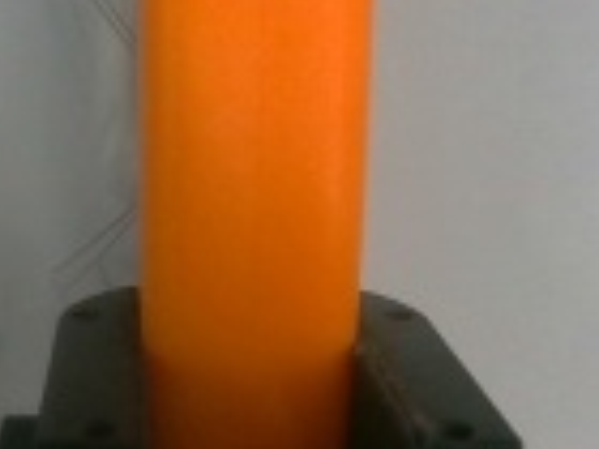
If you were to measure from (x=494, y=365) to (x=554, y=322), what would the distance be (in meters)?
0.013

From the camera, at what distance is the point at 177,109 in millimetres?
85

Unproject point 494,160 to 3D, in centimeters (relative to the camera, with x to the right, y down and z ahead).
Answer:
(3.2, -1.1, 16.8)

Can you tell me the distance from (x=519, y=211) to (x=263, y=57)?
0.095 meters

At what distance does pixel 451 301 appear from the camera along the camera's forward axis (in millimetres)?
166

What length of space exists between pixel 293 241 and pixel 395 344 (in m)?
0.017

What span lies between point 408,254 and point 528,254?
0.070ft

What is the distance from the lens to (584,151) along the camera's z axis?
17.2 centimetres

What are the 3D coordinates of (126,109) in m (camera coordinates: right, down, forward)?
(-0.029, -0.019, 0.153)

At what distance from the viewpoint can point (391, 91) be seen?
0.164 meters

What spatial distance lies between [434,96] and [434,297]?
34 mm

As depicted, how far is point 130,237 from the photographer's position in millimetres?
153

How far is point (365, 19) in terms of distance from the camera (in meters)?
0.089

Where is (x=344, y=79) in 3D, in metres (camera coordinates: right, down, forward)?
(0.004, -0.013, 0.087)

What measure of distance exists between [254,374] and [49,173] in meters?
0.076

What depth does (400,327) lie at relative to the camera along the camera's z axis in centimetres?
10.0

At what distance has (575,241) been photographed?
0.172 meters

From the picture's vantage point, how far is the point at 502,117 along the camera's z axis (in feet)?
0.552
